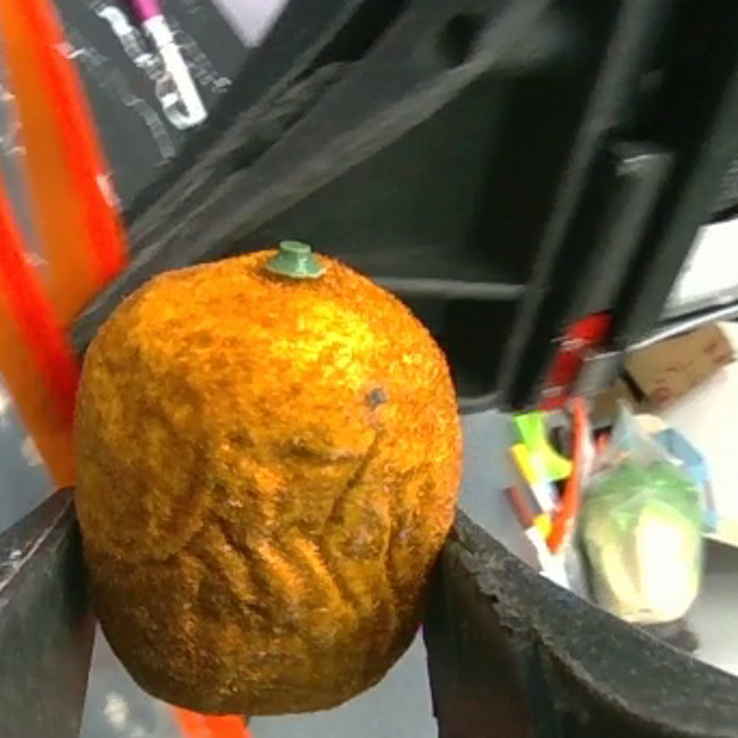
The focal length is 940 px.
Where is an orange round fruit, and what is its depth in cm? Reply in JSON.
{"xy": [270, 447], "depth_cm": 10.5}
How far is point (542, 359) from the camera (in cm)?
16.0
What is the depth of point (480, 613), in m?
0.102
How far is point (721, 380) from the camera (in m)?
2.780
